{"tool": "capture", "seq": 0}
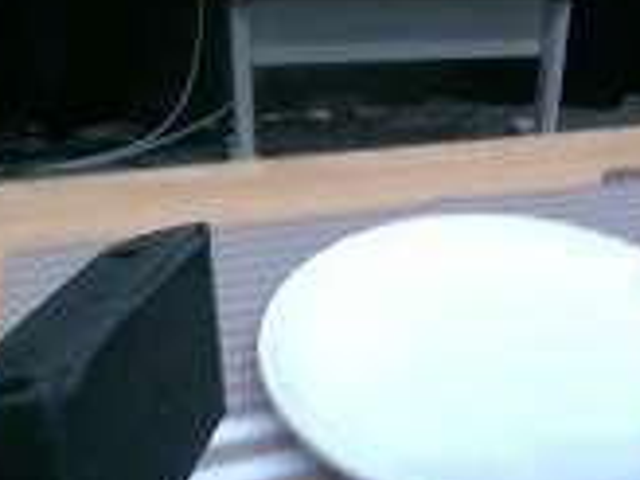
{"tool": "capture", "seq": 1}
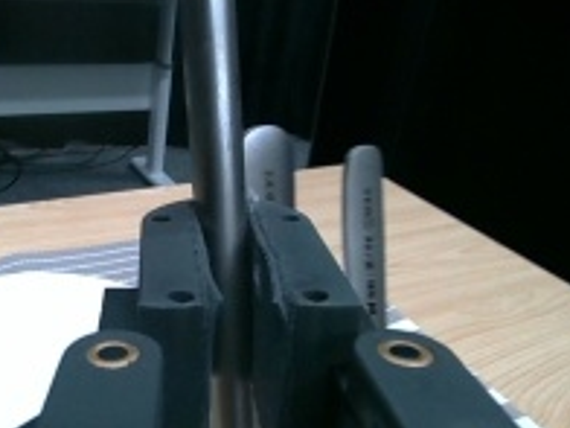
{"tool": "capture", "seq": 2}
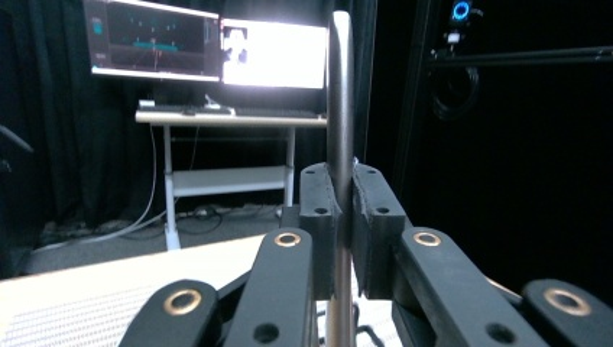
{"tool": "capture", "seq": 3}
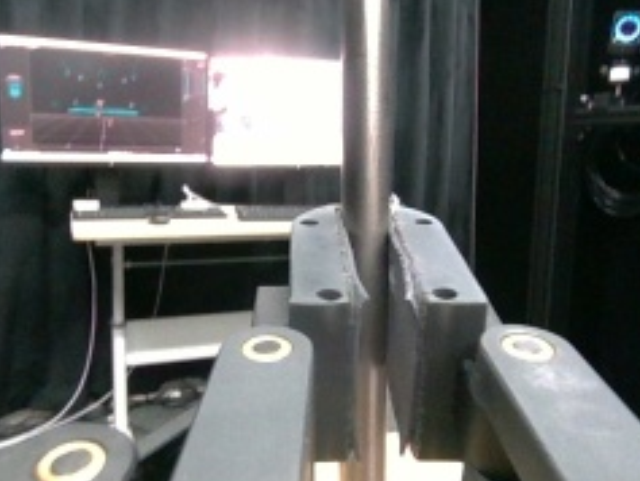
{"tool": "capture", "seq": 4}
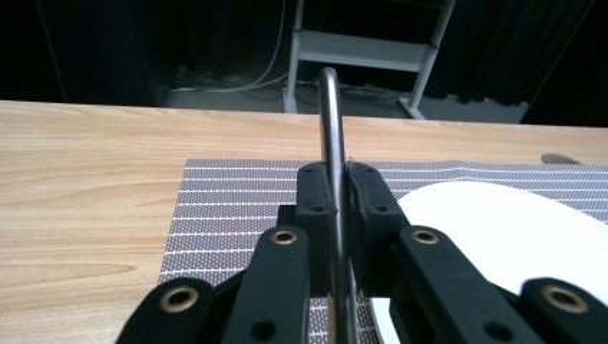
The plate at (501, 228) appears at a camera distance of 21.4 centimetres.
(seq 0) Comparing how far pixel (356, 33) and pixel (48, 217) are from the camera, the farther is pixel (356, 33).
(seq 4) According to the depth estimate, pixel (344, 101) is 179.9 centimetres from the camera.
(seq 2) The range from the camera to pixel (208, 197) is 215.5 centimetres.
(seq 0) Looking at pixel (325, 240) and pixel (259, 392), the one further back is pixel (325, 240).
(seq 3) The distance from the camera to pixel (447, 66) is 240.3 centimetres.
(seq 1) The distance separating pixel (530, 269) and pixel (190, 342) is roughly 50.6 centimetres.
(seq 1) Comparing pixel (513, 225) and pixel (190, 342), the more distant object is pixel (513, 225).
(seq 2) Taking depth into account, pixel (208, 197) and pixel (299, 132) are 78.7 centimetres apart.
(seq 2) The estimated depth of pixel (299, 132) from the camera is 228.5 centimetres.
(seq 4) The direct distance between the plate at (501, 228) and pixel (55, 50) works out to 119.3 centimetres.
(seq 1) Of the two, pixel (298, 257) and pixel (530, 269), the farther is pixel (530, 269).
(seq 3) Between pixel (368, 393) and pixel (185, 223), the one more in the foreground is pixel (368, 393).
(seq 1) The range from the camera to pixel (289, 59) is 246.4 centimetres.
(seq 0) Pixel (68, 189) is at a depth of 50.3 centimetres.
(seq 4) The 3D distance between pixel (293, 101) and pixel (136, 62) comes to 75.1 centimetres.
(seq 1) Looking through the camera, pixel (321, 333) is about 7.6 centimetres away.
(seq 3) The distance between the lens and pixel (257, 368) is 6.6 centimetres.
